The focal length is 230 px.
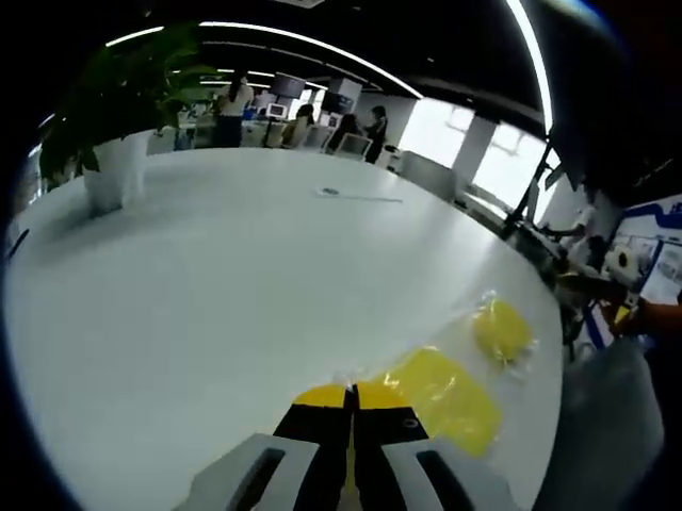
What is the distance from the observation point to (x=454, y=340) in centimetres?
22.4

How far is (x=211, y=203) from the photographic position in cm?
29.9

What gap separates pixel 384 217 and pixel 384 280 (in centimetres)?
22.9

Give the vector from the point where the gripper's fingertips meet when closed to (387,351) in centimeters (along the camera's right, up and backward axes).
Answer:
(3.3, -1.3, -6.4)

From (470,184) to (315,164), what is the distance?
4.61m

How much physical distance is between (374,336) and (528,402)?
20.5 cm

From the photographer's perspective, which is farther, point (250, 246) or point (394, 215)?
point (394, 215)

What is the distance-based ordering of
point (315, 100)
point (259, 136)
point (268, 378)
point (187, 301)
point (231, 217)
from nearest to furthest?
point (268, 378), point (187, 301), point (231, 217), point (259, 136), point (315, 100)

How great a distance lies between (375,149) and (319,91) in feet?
13.00

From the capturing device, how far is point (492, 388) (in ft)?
0.59

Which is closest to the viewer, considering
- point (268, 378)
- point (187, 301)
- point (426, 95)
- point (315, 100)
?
point (268, 378)

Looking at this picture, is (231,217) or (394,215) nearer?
(231,217)

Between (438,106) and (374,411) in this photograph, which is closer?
(374,411)

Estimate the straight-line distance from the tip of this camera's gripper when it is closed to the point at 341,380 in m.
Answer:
0.04

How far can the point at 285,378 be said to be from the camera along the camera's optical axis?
0.14 m

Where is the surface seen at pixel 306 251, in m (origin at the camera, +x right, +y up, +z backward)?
(-0.056, 0.033, -0.270)

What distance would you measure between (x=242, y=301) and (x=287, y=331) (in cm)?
4.9

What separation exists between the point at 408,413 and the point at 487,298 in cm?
32.6

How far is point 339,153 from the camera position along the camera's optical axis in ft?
9.05

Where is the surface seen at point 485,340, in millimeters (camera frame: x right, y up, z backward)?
(150, -70, -218)

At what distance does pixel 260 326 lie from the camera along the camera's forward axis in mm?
168

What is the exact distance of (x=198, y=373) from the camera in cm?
11.7

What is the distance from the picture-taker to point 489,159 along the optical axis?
3637 mm

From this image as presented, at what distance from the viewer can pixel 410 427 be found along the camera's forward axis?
65 mm

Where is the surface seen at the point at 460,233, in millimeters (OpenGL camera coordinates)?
(307, 128, -582)

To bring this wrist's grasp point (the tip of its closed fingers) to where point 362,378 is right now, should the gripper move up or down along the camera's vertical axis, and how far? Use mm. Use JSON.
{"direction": "down", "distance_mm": 25}

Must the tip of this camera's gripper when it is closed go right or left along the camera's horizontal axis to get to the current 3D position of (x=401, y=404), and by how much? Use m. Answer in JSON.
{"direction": "right", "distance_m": 0.022}
